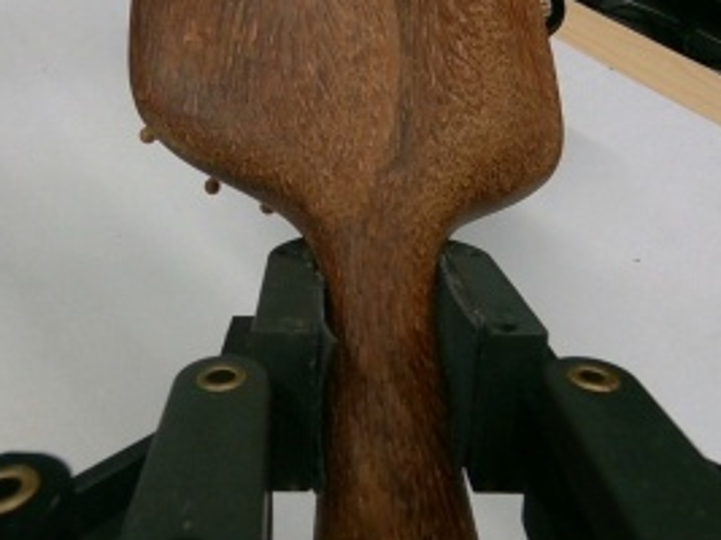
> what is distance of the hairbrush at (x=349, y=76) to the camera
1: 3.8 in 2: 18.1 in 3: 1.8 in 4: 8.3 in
1: 3.8 in
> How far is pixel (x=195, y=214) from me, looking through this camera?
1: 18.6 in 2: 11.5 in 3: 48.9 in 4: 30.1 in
2: 11.5 in
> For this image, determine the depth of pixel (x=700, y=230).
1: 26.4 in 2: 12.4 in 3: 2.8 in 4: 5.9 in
2: 12.4 in
